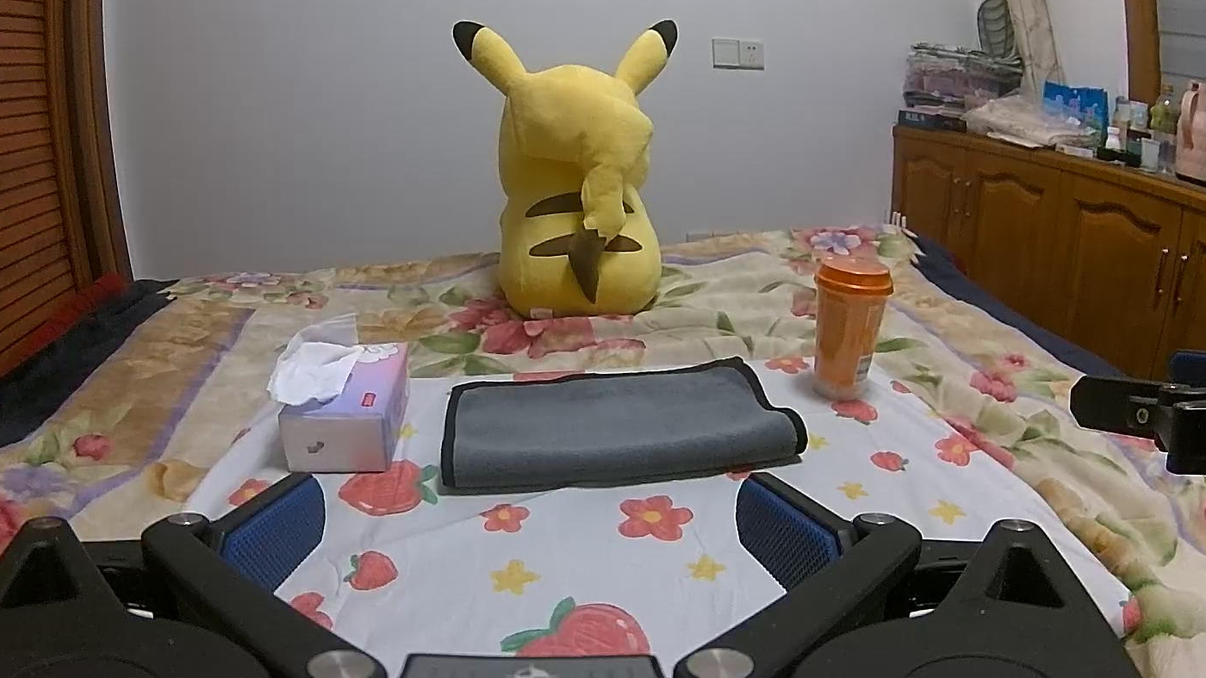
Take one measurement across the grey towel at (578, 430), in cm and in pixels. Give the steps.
True size ≈ 30.0 cm
Edges: (443, 443), (794, 411)
Size in pixels = sqrt((794 - 443)^2 + (443 - 411)^2) = 352 px
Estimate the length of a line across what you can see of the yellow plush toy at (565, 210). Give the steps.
True size ≈ 35.3 cm
Edges: (565, 65), (566, 314)
Size in pixels = sqrt((566 - 565)^2 + (314 - 65)^2) = 249 px
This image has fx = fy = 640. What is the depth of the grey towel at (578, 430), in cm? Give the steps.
Depth = focal length * true size / size in pixels = 640 * 30.0 / 352 = 54.5 cm
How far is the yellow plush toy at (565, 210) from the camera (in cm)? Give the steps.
Depth = focal length * true size / size in pixels = 640 * 35.3 / 249 = 90.7 cm
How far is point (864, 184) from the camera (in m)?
1.951
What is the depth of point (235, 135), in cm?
173.1
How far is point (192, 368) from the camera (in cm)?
72.3
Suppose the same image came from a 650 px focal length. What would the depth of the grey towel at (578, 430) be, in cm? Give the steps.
Depth = focal length * true size / size in pixels = 650 * 30.0 / 352 = 55.4 cm
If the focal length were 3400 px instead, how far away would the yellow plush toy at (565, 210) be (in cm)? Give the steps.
Depth = focal length * true size / size in pixels = 3400 * 35.3 / 249 = 482.0 cm
